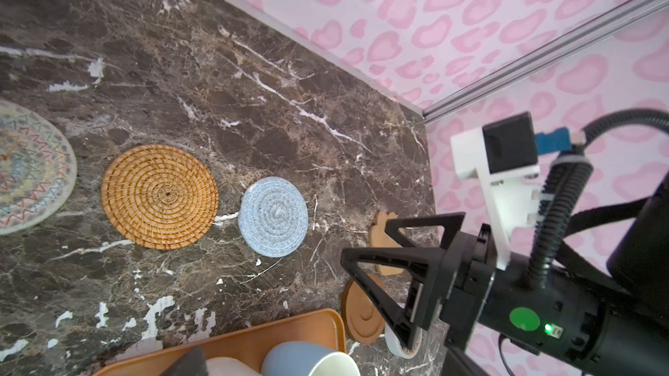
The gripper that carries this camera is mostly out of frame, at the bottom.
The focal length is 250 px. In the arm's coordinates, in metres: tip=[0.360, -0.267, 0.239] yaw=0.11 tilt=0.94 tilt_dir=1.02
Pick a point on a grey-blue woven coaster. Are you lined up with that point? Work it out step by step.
Grey-blue woven coaster: at (273, 219)
Going straight down, the gripper lands at: (180, 311)
Offset right in the image ≈ 0.099 m
Offset up in the image ≈ 0.107 m
Image right, in the arm's axes = (cos(yaw), sin(yaw)) = (cos(0.11), sin(0.11)) = (0.994, 0.110)
Image up, in the arm's axes = (-sin(yaw), cos(yaw)) = (-0.110, 0.994)
Move = offset right × image right + offset up × image up = 0.099 × (0.994, 0.110) + 0.107 × (-0.110, 0.994) = (0.087, 0.117) m
New position = tip + move = (0.360, -0.267) + (0.087, 0.117) = (0.447, -0.150) m
Distance to move = √(0.087² + 0.117²) = 0.146 m
Lined up (within 0.02 m)? 0.146 ≥ 0.02, so no
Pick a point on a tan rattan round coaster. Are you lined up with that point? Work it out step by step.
Tan rattan round coaster: at (158, 187)
Going straight down, the gripper lands at: (180, 311)
Offset right in the image ≈ -0.036 m
Offset up in the image ≈ 0.121 m
Image right, in the arm's axes = (cos(yaw), sin(yaw)) = (cos(0.11), sin(0.11)) = (0.994, 0.110)
Image up, in the arm's axes = (-sin(yaw), cos(yaw)) = (-0.110, 0.994)
Move = offset right × image right + offset up × image up = -0.036 × (0.994, 0.110) + 0.121 × (-0.110, 0.994) = (-0.049, 0.116) m
New position = tip + move = (0.360, -0.267) + (-0.049, 0.116) = (0.311, -0.151) m
Distance to move = √((-0.049)² + 0.116²) = 0.126 m
Lined up (within 0.02 m)? 0.126 ≥ 0.02, so no
